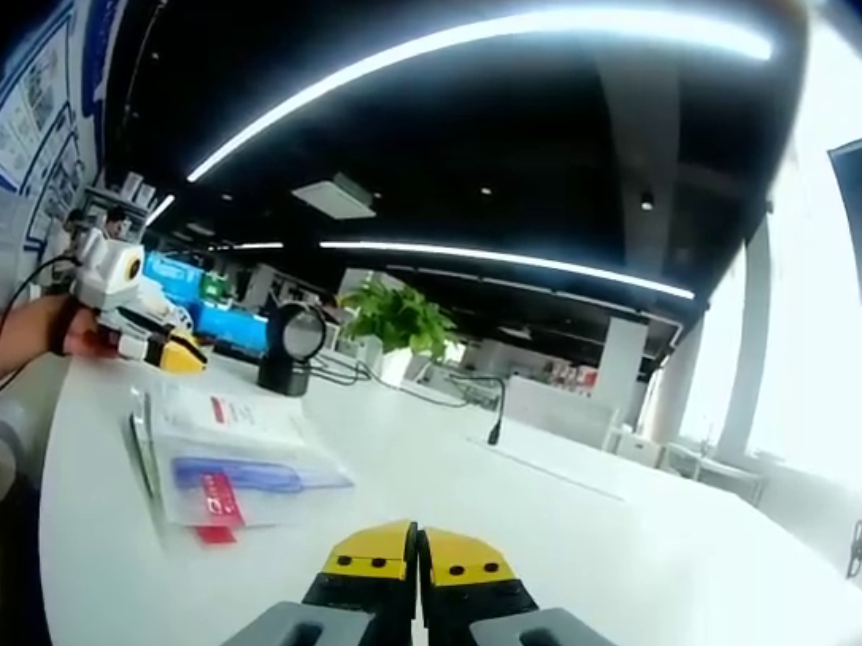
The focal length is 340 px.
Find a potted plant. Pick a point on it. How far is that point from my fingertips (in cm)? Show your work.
Where the fingertips would meet: pixel (458, 499), depth ≈ 12.8 cm
Potted plant: pixel (397, 319), depth ≈ 98.5 cm
Ahead = object depth - fingertip depth = 98.5 - 12.8 = 85.7 cm
Right of the fingertips ≈ -10.7 cm
Down from the fingertips ≈ -18.1 cm
Straight-line distance = √(ahead² + right² + down²) = √(85.7² + (-10.7)² + (-18.1)²) = 88.2 cm
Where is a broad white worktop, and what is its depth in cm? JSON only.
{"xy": [664, 557], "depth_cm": 21.8}
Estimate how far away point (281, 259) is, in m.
5.106
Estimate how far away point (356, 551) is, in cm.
8.5
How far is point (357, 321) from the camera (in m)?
1.003
